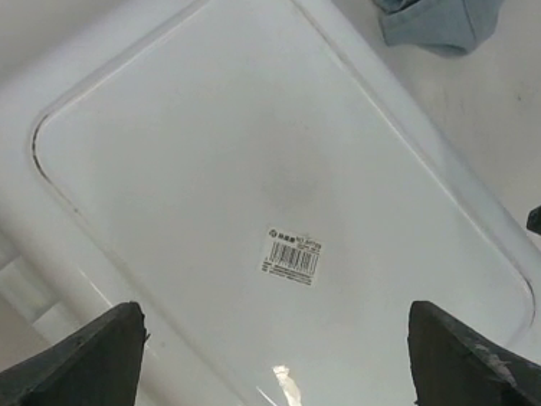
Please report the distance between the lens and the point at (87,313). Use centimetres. approximately 30.8 cm
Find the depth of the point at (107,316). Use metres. approximately 0.132 m
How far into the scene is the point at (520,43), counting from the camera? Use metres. approximately 0.625 m
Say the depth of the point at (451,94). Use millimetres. approximately 583 mm
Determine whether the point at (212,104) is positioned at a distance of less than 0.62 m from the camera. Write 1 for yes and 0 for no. 1
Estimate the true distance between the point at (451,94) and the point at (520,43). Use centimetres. approximately 11.8 cm
